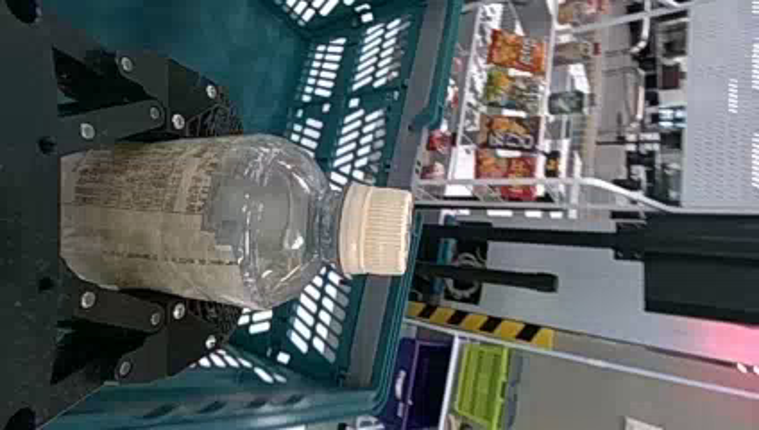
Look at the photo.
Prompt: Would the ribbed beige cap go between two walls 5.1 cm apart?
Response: Yes

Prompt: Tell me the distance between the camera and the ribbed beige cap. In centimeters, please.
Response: 13.9 cm

